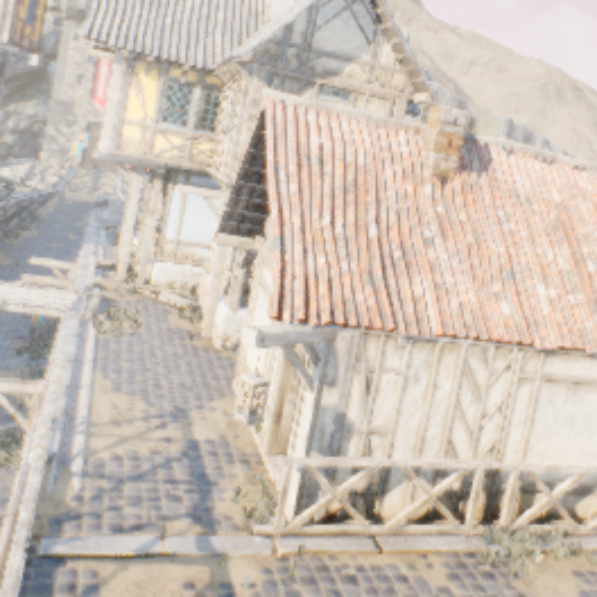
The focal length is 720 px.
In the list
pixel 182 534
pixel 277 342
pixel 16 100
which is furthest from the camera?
pixel 16 100

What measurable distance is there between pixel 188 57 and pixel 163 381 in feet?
32.8

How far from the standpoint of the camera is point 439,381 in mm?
10675

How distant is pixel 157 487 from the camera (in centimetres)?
1130

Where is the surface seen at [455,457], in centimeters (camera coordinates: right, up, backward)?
(240, -231, -1101)

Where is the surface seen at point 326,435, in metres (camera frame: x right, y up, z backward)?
(0.46, -1.83, -10.43)

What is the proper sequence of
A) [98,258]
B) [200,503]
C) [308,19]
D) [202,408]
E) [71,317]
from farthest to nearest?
1. [98,258]
2. [71,317]
3. [308,19]
4. [202,408]
5. [200,503]

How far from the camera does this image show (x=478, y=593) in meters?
9.76

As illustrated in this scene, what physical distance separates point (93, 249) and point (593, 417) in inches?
805

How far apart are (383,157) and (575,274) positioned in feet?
12.5

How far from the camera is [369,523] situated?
10896 mm

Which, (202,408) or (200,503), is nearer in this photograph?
(200,503)

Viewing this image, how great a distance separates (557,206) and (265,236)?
5.71m

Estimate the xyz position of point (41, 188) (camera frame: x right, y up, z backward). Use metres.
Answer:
(-14.33, 6.52, -42.79)

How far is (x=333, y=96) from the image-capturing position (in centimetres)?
1766

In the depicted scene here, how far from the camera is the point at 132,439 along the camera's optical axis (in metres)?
12.7

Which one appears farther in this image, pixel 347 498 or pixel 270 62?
pixel 270 62

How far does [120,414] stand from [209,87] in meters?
11.3

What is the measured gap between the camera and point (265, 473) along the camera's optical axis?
1223 cm

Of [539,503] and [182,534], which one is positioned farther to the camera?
[539,503]

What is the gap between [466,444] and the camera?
11.0 m

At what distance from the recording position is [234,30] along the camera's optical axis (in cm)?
2183

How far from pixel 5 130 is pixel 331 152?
5632 cm
